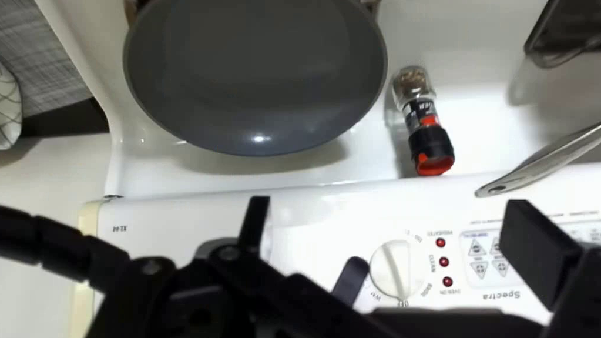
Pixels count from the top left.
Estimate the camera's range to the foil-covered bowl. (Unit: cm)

The camera can't see the foil-covered bowl from here.

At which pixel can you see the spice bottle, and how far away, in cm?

(422, 111), 43.5 cm

